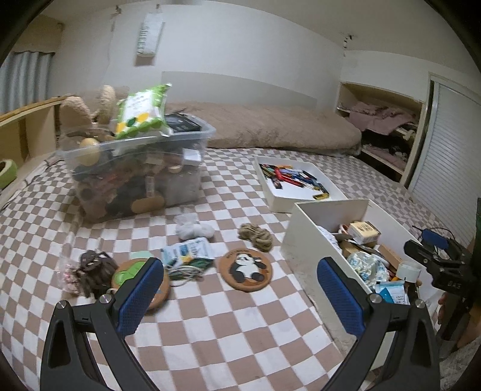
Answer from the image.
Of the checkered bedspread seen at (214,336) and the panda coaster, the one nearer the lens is the checkered bedspread.
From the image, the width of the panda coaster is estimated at 96 mm.
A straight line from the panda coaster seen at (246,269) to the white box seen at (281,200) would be 229 mm long.
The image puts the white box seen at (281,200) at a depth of 475 mm.
